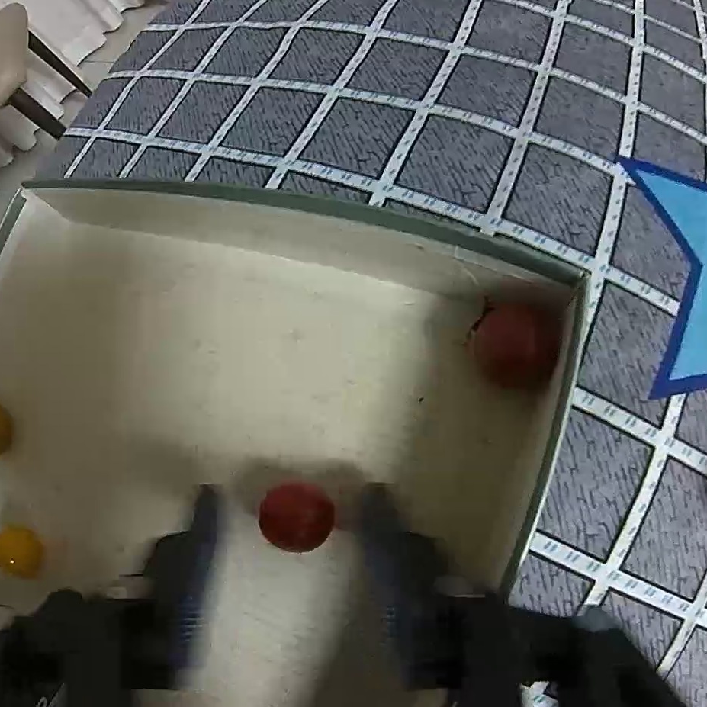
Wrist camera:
- Jaw opening for the red fruit?
- About 0.021m
- Say the depth of the box.
- About 0.128m
